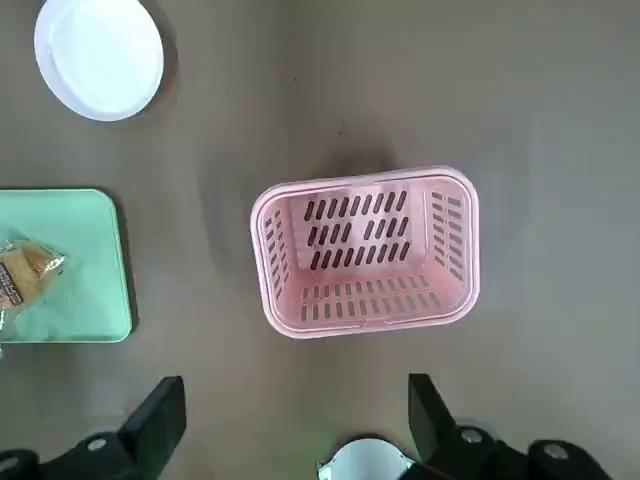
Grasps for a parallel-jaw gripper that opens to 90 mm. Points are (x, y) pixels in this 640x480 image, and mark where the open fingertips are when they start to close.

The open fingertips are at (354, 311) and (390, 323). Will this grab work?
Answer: No

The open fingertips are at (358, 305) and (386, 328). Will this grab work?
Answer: No

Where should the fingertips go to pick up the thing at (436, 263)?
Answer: [[358, 165], [360, 193]]

